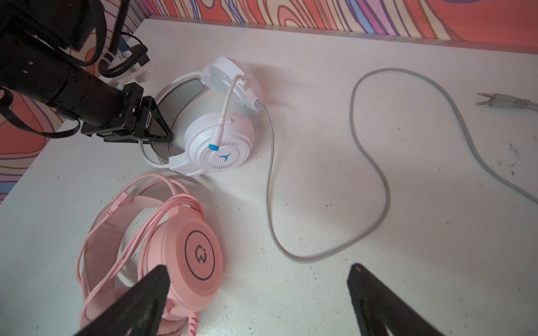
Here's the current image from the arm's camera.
Viewed upside down, would the white headphones at column 211, row 145 look higher in the photo than the pink headphones at column 180, row 245?
=> no
If this photo were flipped upside down, would the pink headphones at column 180, row 245 appear below the white headphones at column 211, row 145?
=> no
Splitting the image down the middle and listing items per half, on which half's list, right or left, does the pink headphones at column 180, row 245 not appear?
=> right
Pushing the pink headphones at column 180, row 245 from its right side in the image, would it travel toward the middle or the edge of the photo?
=> the edge
